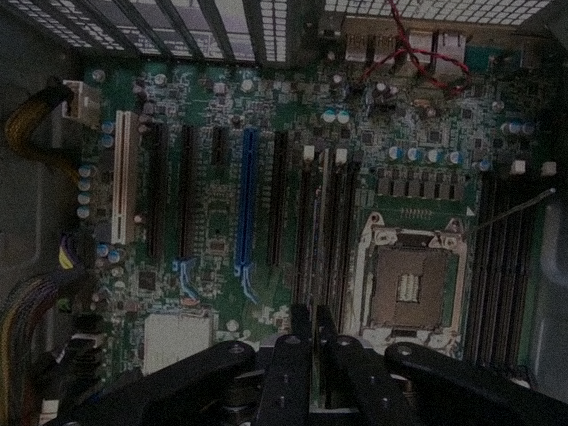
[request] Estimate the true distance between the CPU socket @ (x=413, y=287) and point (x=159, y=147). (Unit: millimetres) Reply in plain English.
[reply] A string stretched from the CPU socket @ (x=413, y=287) to point (x=159, y=147) would measure 197 mm.
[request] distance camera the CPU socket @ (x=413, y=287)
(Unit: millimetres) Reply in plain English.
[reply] Relative to the camera, the CPU socket @ (x=413, y=287) sits at a depth of 243 mm.
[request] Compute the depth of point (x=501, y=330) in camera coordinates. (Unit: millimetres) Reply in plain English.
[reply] Point (x=501, y=330) is at a depth of 243 mm.
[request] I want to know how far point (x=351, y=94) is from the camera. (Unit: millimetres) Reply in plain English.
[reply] The camera sees point (x=351, y=94) at a depth of 224 mm.
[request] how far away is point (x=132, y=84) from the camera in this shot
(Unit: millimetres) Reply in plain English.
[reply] Point (x=132, y=84) lies at roughly 234 mm from the camera.
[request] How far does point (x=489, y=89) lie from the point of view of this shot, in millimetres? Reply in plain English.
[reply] Point (x=489, y=89) sits 236 mm from the camera.
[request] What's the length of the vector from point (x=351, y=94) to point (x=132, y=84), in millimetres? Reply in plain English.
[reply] The vector from point (x=351, y=94) to point (x=132, y=84) has a length of 146 mm.
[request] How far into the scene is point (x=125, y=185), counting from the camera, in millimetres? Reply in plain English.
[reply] Point (x=125, y=185) has a depth from the camera of 224 mm.
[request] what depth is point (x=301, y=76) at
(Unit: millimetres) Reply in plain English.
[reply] The distance from the camera to point (x=301, y=76) is 235 mm.
